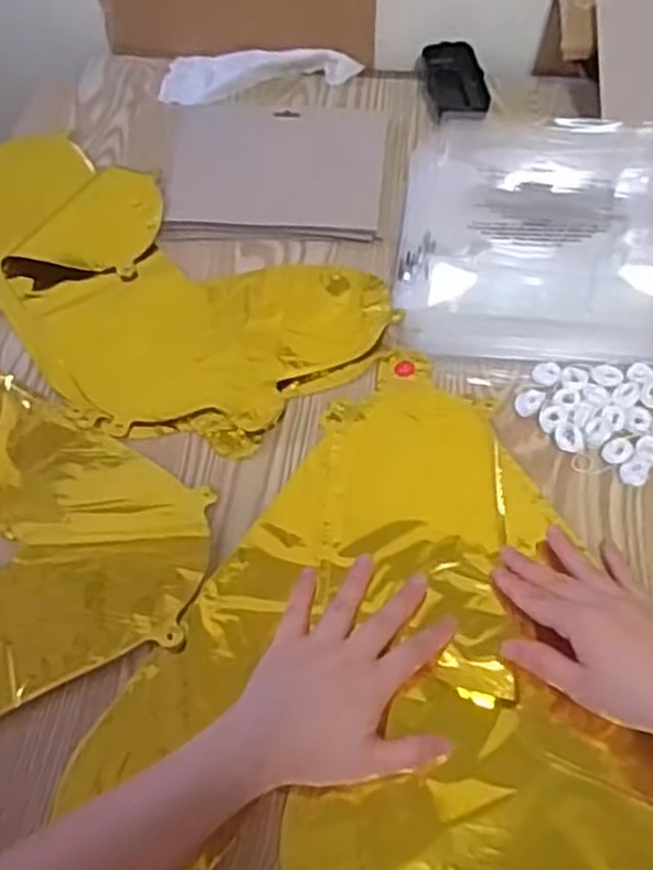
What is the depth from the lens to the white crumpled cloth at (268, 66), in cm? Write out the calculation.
Edge pixels: (158, 87), (363, 66)
Physical size across the view ≈ 20.5 cm
Size in the image = √((363 − 158)² + (87 − 66)²) = 206 px
Focal length ≈ 800 px
Distance = focal length × physical size ÷ size in the image = 800 × 20.5 ÷ 206 = 79.6 cm
